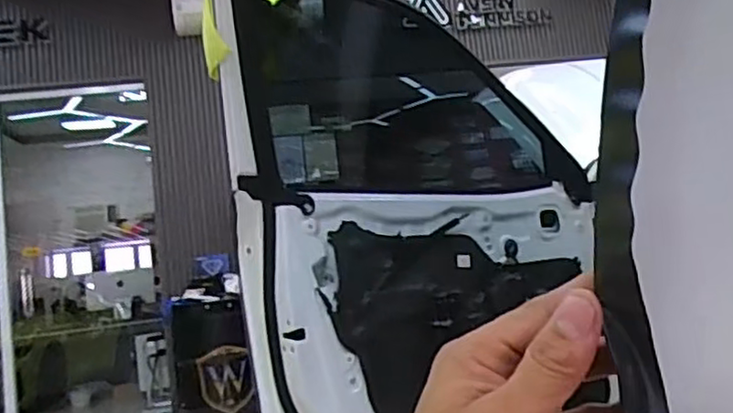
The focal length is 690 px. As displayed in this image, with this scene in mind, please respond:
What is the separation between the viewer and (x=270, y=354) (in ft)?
4.817

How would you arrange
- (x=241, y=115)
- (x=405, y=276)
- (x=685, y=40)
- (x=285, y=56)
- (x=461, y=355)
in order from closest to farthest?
(x=685, y=40)
(x=461, y=355)
(x=241, y=115)
(x=405, y=276)
(x=285, y=56)

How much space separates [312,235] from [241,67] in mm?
386

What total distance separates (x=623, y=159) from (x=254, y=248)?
1.309 metres

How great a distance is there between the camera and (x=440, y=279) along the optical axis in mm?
1657

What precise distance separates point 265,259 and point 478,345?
48.19 inches

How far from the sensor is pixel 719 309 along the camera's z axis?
270 mm

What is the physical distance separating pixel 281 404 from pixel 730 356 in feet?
4.138

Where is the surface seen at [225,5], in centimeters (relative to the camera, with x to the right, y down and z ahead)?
(-29.1, -41.3, 141.3)

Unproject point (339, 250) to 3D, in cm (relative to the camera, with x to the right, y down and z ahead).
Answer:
(-6.0, 9.7, 152.1)

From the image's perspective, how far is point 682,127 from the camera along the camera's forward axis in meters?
0.252

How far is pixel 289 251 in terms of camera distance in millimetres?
1477

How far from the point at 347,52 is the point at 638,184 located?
247.1 cm

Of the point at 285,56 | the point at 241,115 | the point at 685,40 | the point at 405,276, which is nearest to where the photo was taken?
the point at 685,40

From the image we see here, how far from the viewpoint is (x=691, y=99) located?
0.249 metres

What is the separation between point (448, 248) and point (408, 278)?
133 mm

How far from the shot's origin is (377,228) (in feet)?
5.233

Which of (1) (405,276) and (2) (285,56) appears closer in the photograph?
(1) (405,276)

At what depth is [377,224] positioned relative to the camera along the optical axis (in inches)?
62.96

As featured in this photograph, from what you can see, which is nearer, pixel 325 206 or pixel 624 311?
pixel 624 311

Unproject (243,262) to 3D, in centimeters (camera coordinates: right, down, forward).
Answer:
(-26.9, 12.2, 151.6)

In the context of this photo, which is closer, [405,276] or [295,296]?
[295,296]

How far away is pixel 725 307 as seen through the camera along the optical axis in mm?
270
